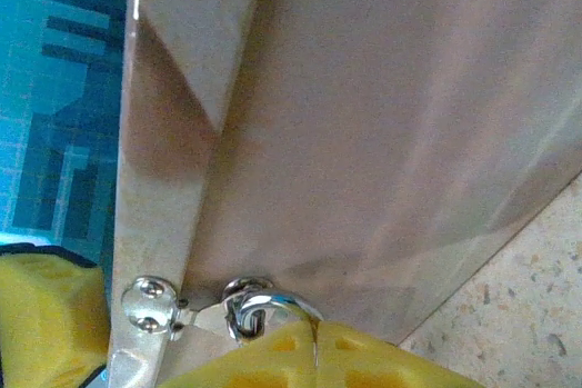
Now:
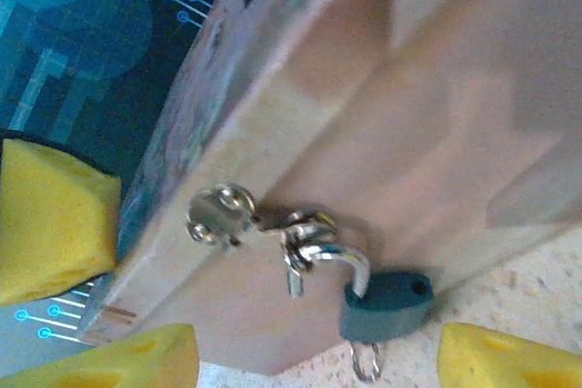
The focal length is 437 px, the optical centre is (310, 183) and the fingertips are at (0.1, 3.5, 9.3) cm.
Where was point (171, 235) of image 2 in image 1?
[123, 331]
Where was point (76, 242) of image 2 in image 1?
[56, 348]
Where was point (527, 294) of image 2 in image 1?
[501, 307]
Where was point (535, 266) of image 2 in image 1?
[503, 275]
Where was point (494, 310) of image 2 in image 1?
[476, 330]
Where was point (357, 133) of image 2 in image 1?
[239, 198]
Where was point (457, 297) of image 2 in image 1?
[442, 320]
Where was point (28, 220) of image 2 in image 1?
[20, 334]
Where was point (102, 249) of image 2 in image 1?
[80, 348]
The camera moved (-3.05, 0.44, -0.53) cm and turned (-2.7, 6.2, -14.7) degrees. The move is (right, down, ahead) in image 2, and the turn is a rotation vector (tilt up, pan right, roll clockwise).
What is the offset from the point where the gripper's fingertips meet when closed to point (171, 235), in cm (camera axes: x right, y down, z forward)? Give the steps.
Same point in image 1: (123, 331)
Lens distortion: small
Without the rotation = (123, 331) rotated by (2.7, -6.2, 14.7) degrees = (36, 256)
Disparity in x = 36 − 171 = -135 px
Pixels from centre = 36 − 310 = -274 px
Depth = (focal length × move right − pixels from centre × move ahead) ÷ disparity = (437 × (-3.05) − (-274) × (-0.53)) ÷ (-135) = (-1332.85 − 145.22) ÷ (-135) = -1478.07 ÷ (-135) = 10.9 cm
Right of the camera = (x − centre x) × depth ÷ focal length = (171 − 310) × 10.9 ÷ 437 = -3.5 cm
Down from the camera = (y − centre y) × depth ÷ focal length = (235 − 183) × 10.9 ÷ 437 = 1.3 cm
From the fingertips = (right, down, depth) − fingertips = (-3.5, 1.3, 10.9) − (0.1, 3.5, 9.3) = (-3.6, -2.2, 1.6) cm
Between the fingers? no
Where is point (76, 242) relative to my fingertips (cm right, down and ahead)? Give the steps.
Same point in image 1: (56, 348)
Lens distortion: small
Without the rotation = (56, 348) rotated by (2.7, -6.2, 14.7) degrees = (-42, 257)
Disparity in x = -42 − 76 = -118 px
Pixels from centre = -42 − 310 = -352 px
Depth = (focal length × move right − pixels from centre × move ahead) ÷ disparity = (437 × (-3.05) − (-352) × (-0.53)) ÷ (-118) = (-1332.85 − 186.56) ÷ (-118) = -1519.41 ÷ (-118) = 12.9 cm
Right of the camera = (x − centre x) × depth ÷ focal length = (76 − 310) × 12.9 ÷ 437 = -6.9 cm
Down from the camera = (y − centre y) × depth ÷ focal length = (242 − 183) × 12.9 ÷ 437 = 1.7 cm
From the fingertips = (right, down, depth) − fingertips = (-6.9, 1.7, 12.9) − (0.1, 3.5, 9.3) = (-7.0, -1.8, 3.6) cm
Between the fingers? no
